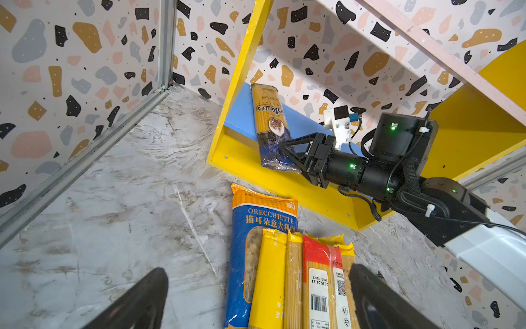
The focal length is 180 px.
**Question:** Keeping the gripper fixed, does the blue board at pixel column 240, row 121 need to slide rightward to come in line with it?
1: Yes 2: No
**Answer:** 1

**Question:** Please indicate whether the robot's gripper is to the left or right of the yellow spaghetti pack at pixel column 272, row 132 in the image.
1: right 2: left
**Answer:** 2

